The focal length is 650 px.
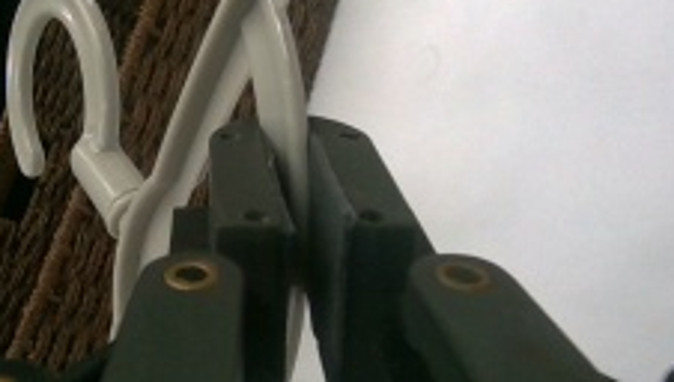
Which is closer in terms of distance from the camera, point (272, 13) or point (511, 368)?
point (511, 368)

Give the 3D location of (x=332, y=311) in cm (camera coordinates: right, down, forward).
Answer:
(-0.1, 1.5, 8.4)

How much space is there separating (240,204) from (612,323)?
198 millimetres

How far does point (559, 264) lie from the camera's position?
0.264m

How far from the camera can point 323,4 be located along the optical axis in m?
0.411

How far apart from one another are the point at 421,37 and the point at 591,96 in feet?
0.350

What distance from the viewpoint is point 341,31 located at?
40.8cm

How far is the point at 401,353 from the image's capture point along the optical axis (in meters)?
0.080

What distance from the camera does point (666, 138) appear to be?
0.832 feet

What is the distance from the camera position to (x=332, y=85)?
39.6 cm

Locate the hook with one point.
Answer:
(99,102)

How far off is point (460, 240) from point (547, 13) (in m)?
0.110

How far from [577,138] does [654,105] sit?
29mm

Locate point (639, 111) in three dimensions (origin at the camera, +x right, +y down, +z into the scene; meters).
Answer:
(0.111, -0.030, 0.263)

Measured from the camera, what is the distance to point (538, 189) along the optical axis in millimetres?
281

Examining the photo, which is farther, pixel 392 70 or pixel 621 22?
pixel 392 70

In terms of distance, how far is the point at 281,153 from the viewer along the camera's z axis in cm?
9.7
